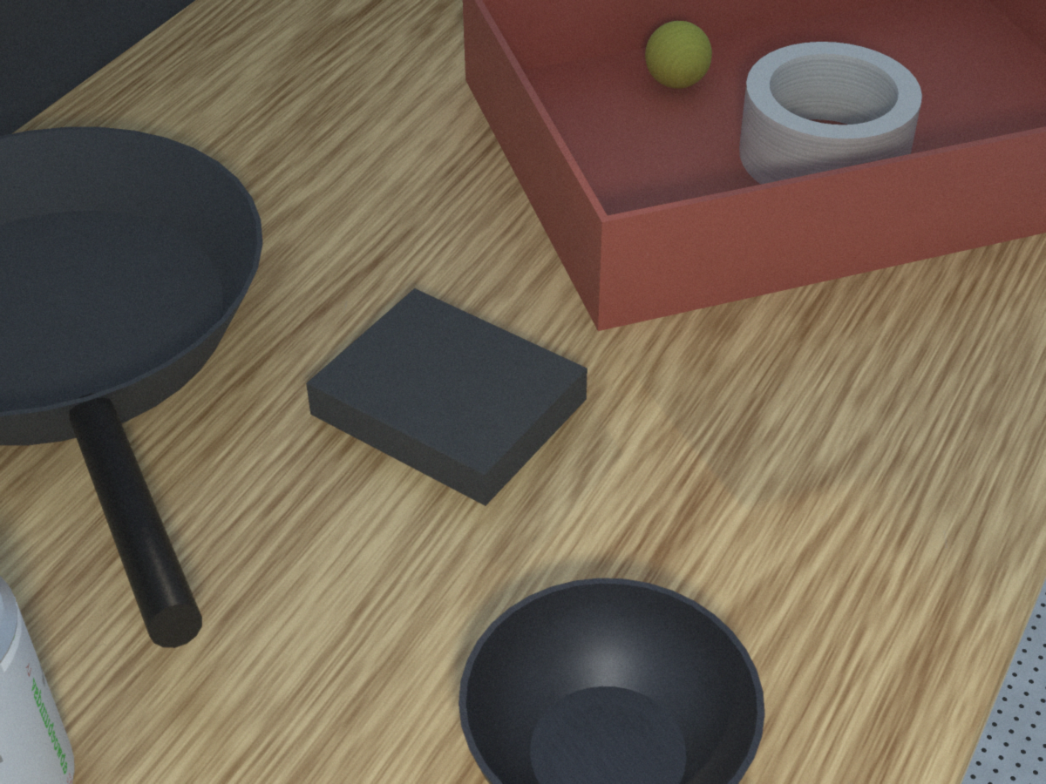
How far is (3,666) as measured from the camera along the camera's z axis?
0.561 m

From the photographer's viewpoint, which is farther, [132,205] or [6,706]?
[132,205]

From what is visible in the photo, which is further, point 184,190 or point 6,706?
point 184,190

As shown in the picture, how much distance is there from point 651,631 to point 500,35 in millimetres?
409

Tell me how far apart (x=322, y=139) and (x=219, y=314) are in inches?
6.88

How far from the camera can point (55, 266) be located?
0.878m

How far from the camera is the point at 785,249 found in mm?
844

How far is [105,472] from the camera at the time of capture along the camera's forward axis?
2.278ft

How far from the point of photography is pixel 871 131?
2.910ft

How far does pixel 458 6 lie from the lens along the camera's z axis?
3.564 ft

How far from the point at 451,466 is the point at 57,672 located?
0.666 ft

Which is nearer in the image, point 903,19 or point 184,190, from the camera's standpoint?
point 184,190

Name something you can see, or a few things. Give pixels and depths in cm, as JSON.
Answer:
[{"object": "ball", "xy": [678, 54], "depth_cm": 97.4}]

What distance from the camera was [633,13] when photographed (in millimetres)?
1019

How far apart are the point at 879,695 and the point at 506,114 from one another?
43.1 centimetres

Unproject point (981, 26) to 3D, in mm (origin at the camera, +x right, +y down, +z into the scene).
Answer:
(314, -250, 1057)

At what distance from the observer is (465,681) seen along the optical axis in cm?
62.6

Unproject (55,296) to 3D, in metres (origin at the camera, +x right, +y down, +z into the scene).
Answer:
(-0.260, -0.053, 0.859)
